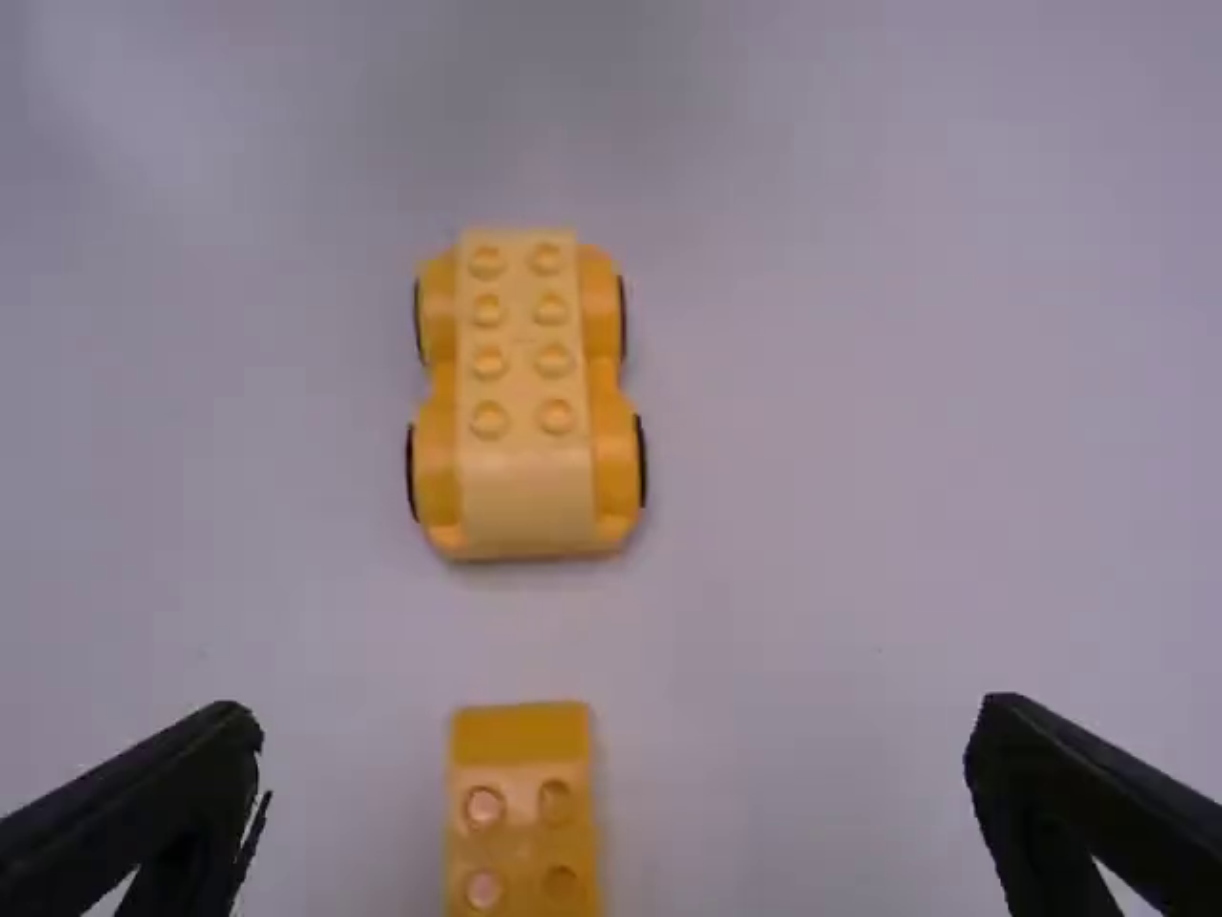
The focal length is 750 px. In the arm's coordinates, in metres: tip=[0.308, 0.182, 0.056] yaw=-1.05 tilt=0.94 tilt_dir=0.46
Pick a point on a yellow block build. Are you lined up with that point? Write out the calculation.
Yellow block build: at (524, 438)
Spot straight below the gripper: (593, 790)
Error right in the picture ~ -0.018 m
Error up in the picture ~ 0.077 m
Picture right, in the arm's axes = (cos(yaw), sin(yaw)) = (cos(-1.05), sin(-1.05)) = (0.498, -0.867)
Picture up, in the arm's axes = (-sin(yaw), cos(yaw)) = (0.867, 0.498)
Move = error right * picture right + error up * picture up = -0.018 * (0.498, -0.867) + 0.077 * (0.867, 0.498) = (0.058, 0.054) m
Goal = tip + move = (0.308, 0.182) + (0.058, 0.054) = (0.366, 0.236) m
Length of the move = sqrt(0.058**2 + 0.054**2) = 0.079 m
Lined up (within 0.02 m)? 0.079 >= 0.02, so no
